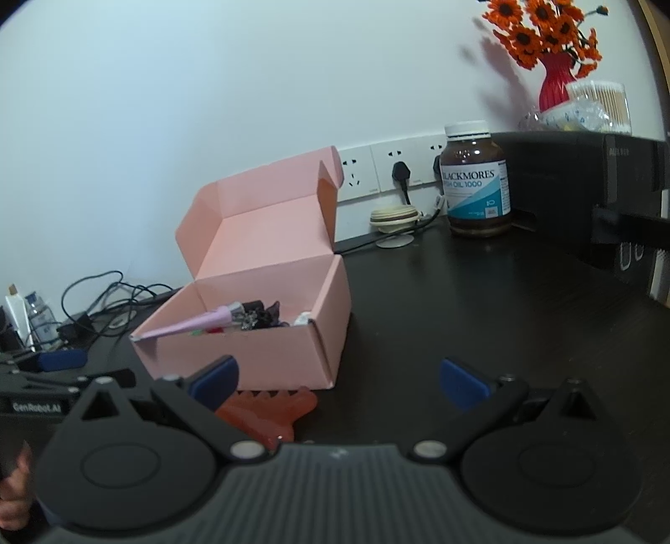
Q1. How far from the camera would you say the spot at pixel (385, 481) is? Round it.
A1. 5 centimeters

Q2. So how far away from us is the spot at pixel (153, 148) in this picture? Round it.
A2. 45 centimeters

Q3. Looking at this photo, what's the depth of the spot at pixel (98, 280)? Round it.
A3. 51 centimeters

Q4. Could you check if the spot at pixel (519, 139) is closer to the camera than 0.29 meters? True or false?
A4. False

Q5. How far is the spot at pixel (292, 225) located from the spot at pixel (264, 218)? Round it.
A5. 5 centimeters

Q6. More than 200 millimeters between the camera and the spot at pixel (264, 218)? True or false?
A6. True

